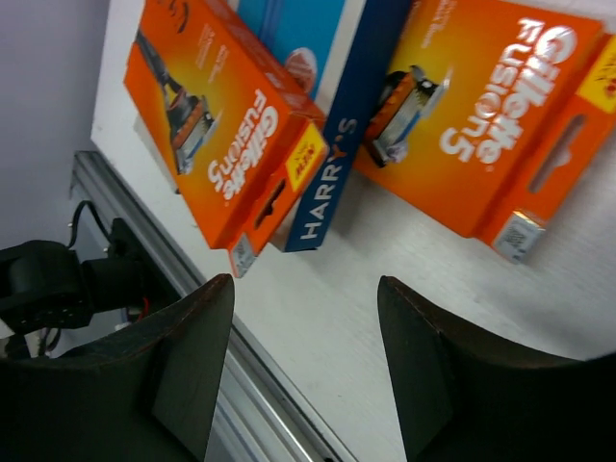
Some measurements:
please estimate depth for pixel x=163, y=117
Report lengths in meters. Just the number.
0.255

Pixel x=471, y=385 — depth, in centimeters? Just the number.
6.2

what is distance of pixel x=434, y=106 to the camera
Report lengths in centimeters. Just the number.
18.7

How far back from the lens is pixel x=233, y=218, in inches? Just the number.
8.3

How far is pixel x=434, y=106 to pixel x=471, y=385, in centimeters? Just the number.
15.6

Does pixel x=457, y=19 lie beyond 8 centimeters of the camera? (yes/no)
Yes

